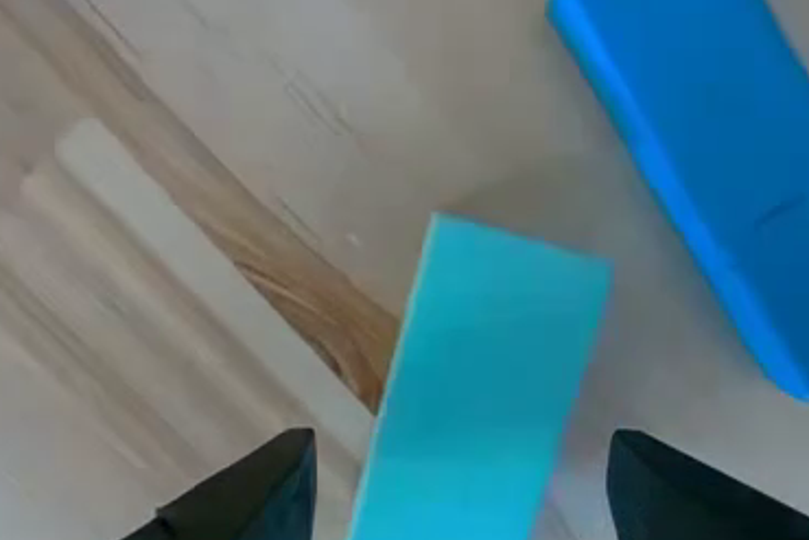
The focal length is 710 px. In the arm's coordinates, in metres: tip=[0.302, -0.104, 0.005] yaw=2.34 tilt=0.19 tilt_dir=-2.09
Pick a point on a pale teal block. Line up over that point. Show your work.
Pale teal block: at (482, 405)
Spot straight below the gripper: (475, 463)
Error right in the image: about 0.001 m
Error up in the image: about 0.010 m
Image right, in the arm's axes = (cos(yaw), sin(yaw)) = (cos(2.34), sin(2.34)) = (-0.696, 0.718)
Image up, in the arm's axes = (-sin(yaw), cos(yaw)) = (-0.718, -0.696)
Move = error right * image right + error up * image up = 0.001 * (-0.696, 0.718) + 0.010 * (-0.718, -0.696) = (-0.008, -0.006) m
Target = tip + move = (0.302, -0.104) + (-0.008, -0.006) = (0.294, -0.110) m
Distance to move = sqrt((-0.008)^2 + (-0.006)^2) = 0.010 m
Lined up before moving (within 0.02 m)? 0.010 < 0.02, so yes
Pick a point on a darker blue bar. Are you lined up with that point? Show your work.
Darker blue bar: at (740, 165)
Spot straight below the gripper: (475, 463)
Error right in the image: about 0.039 m
Error up in the image: about 0.046 m
Image right, in the arm's axes = (cos(yaw), sin(yaw)) = (cos(2.34), sin(2.34)) = (-0.696, 0.718)
Image up, in the arm's axes = (-sin(yaw), cos(yaw)) = (-0.718, -0.696)
Move = error right * image right + error up * image up = 0.039 * (-0.696, 0.718) + 0.046 * (-0.718, -0.696) = (-0.060, -0.004) m
Target = tip + move = (0.302, -0.104) + (-0.060, -0.004) = (0.242, -0.108) m
Distance to move = sqrt((-0.060)^2 + (-0.004)^2) = 0.060 m
Lined up (within 0.02 m)? 0.060 >= 0.02, so no
